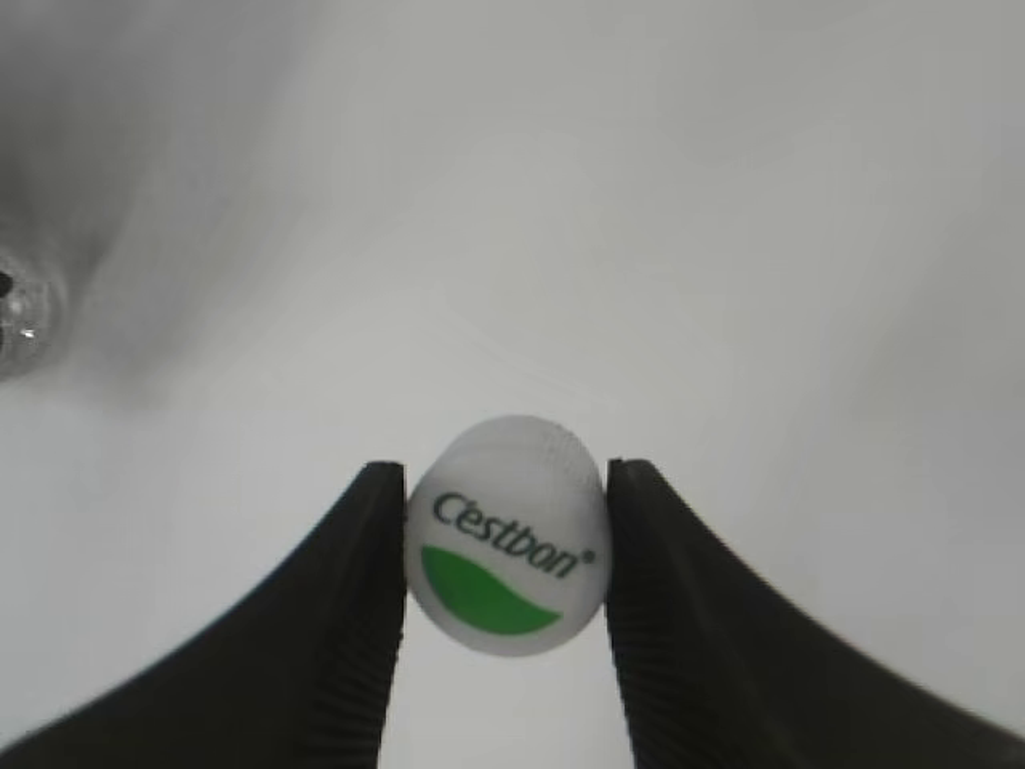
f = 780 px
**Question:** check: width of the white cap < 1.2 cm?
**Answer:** no

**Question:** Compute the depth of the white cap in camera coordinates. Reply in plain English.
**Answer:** Roughly 10.5 cm from the viewpoint.

